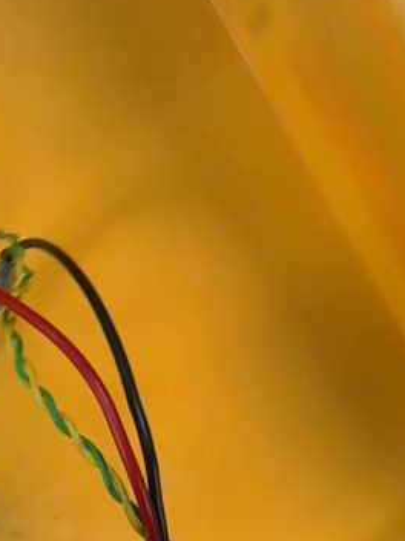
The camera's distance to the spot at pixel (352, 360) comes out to 17.6 cm.
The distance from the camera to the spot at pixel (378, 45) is 10.6 cm.
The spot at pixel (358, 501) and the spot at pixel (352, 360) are 4.7 cm apart.
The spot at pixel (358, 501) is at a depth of 18.5 cm.
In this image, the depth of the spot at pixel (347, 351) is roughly 17.5 cm.
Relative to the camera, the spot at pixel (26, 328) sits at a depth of 15.7 cm.
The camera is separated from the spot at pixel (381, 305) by 17.5 cm.
